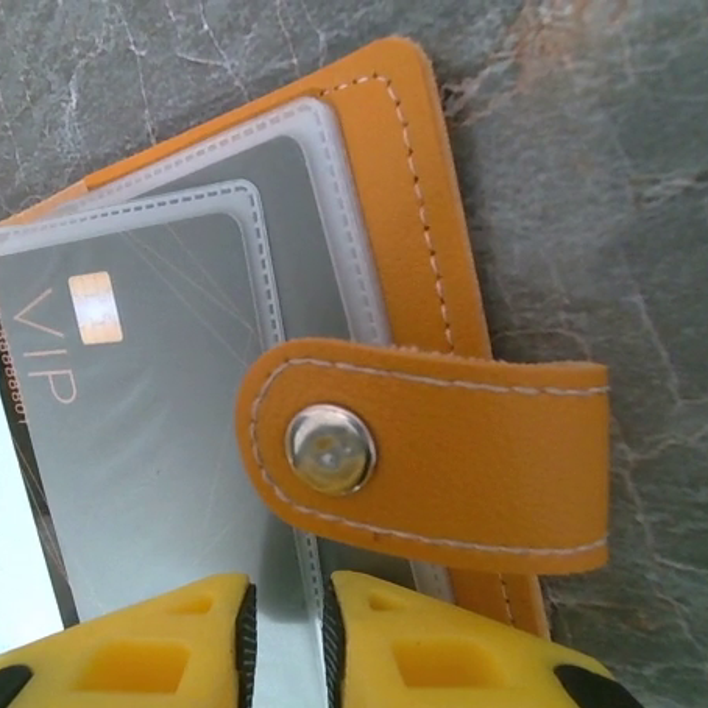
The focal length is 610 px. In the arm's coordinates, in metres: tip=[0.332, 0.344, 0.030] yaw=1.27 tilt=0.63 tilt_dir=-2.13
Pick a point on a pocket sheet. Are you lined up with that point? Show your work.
Pocket sheet: pixel (289, 569)
Spot straight below the gripper: (291, 598)
Offset right in the picture ≈ 0.000 m
Offset up in the picture ≈ 0.005 m
Picture right, in the arm's axes = (cos(yaw), sin(yaw)) = (cos(1.27), sin(1.27)) = (0.296, 0.955)
Picture up, in the arm's axes = (-sin(yaw), cos(yaw)) = (-0.955, 0.296)
Move = offset right × picture right + offset up × picture up = 0.000 × (0.296, 0.955) + 0.005 × (-0.955, 0.296) = (-0.005, 0.001) m
Target = tip + move = (0.332, 0.344) + (-0.005, 0.001) = (0.327, 0.345) m
Distance to move = √((-0.005)² + 0.001²) = 0.005 m
Lined up (within 0.02 m)? 0.005 < 0.02, so yes
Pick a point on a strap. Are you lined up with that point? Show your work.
Strap: pixel (454, 453)
Spot straight below the gripper: (291, 598)
Offset right in the picture ≈ 0.026 m
Offset up in the picture ≈ 0.034 m
Picture right, in the arm's axes = (cos(yaw), sin(yaw)) = (cos(1.27), sin(1.27)) = (0.296, 0.955)
Picture up, in the arm's axes = (-sin(yaw), cos(yaw)) = (-0.955, 0.296)
Move = offset right × picture right + offset up × picture up = 0.026 × (0.296, 0.955) + 0.034 × (-0.955, 0.296) = (-0.025, 0.035) m
Target = tip + move = (0.332, 0.344) + (-0.025, 0.035) = (0.307, 0.379) m
Distance to move = √((-0.025)² + 0.035²) = 0.043 m
Lined up (within 0.02 m)? 0.043 ≥ 0.02, so no
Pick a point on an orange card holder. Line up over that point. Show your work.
Orange card holder: pixel (407, 203)
Spot straight below the gripper: (291, 598)
Offset right in the picture ≈ 0.014 m
Offset up in the picture ≈ 0.058 m
Picture right, in the arm's axes = (cos(yaw), sin(yaw)) = (cos(1.27), sin(1.27)) = (0.296, 0.955)
Picture up, in the arm's axes = (-sin(yaw), cos(yaw)) = (-0.955, 0.296)
Move = offset right × picture right + offset up × picture up = 0.014 × (0.296, 0.955) + 0.058 × (-0.955, 0.296) = (-0.051, 0.031) m
Target = tip + move = (0.332, 0.344) + (-0.051, 0.031) = (0.281, 0.375) m
Distance to move = √((-0.051)² + 0.031²) = 0.060 m
Already lined up (within 0.02 m)? 0.060 ≥ 0.02, so no
